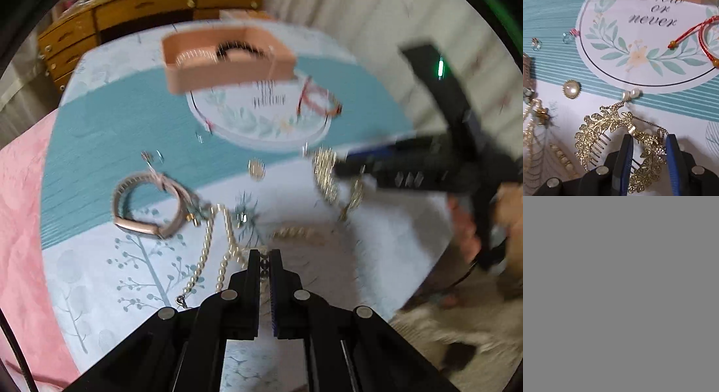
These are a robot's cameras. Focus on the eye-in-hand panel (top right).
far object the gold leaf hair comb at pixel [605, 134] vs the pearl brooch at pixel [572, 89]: the pearl brooch
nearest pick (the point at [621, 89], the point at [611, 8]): the point at [621, 89]
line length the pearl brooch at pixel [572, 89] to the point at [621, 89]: 6cm
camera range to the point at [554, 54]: 20cm
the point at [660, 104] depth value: 14cm
